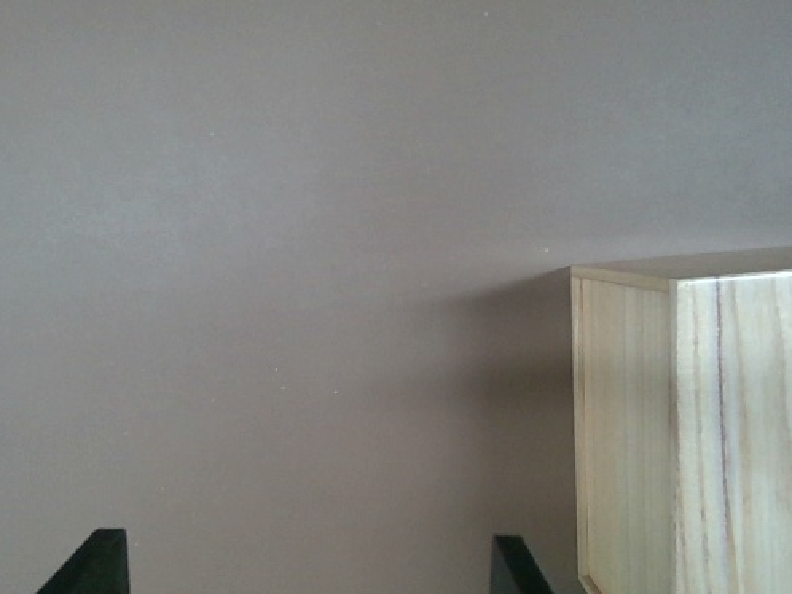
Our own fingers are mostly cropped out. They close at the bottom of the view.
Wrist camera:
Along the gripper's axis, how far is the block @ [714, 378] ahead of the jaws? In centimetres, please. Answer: Approximately 26.8 centimetres
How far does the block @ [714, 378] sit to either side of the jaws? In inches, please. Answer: Right: 10.5 inches
